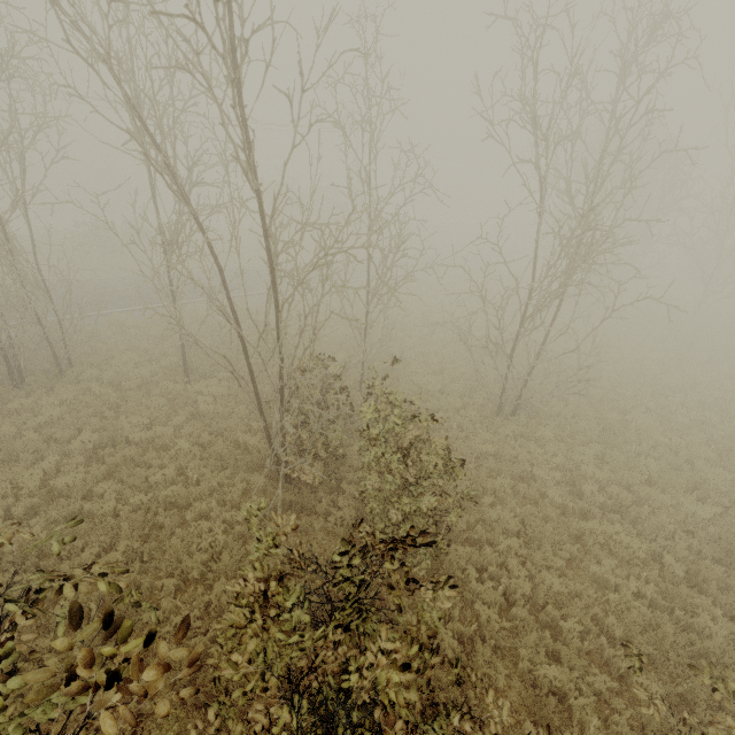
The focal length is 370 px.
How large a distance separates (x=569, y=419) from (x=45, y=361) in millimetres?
18063

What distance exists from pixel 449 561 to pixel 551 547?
2.57 meters

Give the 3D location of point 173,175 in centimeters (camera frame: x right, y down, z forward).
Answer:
(-386, -384, 733)

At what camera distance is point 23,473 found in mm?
8734

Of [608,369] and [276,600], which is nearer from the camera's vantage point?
[276,600]

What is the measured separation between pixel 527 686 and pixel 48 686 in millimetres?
6712

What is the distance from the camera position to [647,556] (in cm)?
771

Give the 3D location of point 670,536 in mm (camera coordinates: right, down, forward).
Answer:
(7070, 3958, 8586)

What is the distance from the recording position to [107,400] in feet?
39.1

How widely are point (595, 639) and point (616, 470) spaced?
5.31 metres

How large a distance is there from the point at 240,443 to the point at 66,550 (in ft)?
14.6

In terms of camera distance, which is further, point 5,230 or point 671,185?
point 671,185

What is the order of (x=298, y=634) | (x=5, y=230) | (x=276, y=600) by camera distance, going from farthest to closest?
(x=5, y=230) > (x=276, y=600) > (x=298, y=634)

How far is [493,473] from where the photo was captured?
990 cm

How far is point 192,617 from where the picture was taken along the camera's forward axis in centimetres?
615

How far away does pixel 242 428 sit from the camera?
11.1m

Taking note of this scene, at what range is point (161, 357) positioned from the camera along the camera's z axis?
14883 millimetres

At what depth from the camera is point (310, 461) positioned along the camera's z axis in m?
8.81

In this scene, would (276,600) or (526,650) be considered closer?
(276,600)

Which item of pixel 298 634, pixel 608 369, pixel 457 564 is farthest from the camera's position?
pixel 608 369

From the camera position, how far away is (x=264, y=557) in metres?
3.65
